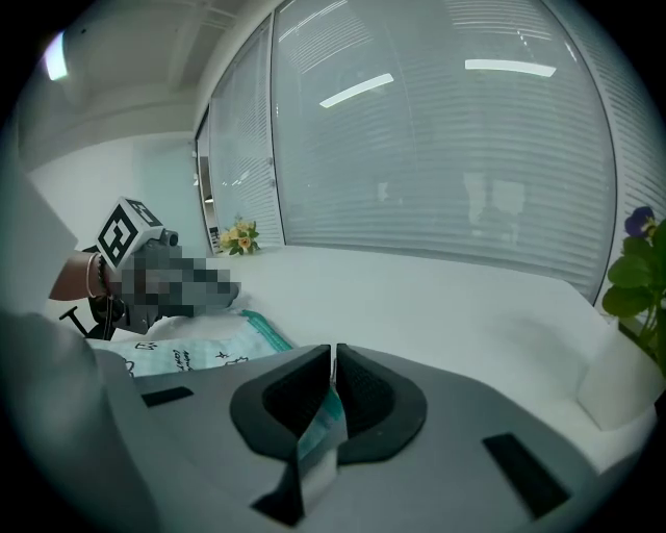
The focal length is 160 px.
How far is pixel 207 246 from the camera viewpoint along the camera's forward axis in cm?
185.8

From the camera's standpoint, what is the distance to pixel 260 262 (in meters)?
0.45

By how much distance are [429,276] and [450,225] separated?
157 millimetres

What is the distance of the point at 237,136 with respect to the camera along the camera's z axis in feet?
2.28

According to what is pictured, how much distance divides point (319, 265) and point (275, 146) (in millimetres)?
582

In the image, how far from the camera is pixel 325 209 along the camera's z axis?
0.52m

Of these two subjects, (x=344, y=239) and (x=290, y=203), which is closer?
(x=344, y=239)

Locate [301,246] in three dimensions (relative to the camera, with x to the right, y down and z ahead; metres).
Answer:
(-0.135, -0.088, 0.631)

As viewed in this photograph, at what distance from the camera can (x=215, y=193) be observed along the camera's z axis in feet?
3.67

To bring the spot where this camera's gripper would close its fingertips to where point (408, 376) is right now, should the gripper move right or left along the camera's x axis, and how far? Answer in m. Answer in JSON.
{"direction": "right", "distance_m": 0.042}

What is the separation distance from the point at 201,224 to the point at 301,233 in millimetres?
2073

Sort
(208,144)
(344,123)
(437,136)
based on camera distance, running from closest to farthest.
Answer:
(437,136), (344,123), (208,144)

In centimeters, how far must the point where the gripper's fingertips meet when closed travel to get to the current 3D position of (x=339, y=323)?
7.7

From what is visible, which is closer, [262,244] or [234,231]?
[234,231]

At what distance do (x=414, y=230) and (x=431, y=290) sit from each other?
20.7 centimetres

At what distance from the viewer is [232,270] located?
0.41m

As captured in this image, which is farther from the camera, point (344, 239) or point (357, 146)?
point (344, 239)

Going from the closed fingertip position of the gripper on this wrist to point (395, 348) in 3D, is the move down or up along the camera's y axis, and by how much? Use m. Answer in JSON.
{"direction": "down", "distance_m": 0.024}

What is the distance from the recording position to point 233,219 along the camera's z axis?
999 millimetres

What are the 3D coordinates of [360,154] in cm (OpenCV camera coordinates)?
(7.3, -31.5, 38.0)

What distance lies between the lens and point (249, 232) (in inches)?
20.44

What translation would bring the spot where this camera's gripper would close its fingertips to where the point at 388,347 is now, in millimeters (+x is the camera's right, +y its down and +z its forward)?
(60, 24, 32)

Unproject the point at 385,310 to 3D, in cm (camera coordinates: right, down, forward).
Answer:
(6.6, 5.5, 19.3)

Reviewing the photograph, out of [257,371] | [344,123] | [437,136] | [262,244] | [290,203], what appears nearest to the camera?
[257,371]

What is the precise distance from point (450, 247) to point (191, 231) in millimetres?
2593

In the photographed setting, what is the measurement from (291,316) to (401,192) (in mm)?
377

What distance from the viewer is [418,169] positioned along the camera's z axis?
1.024 feet
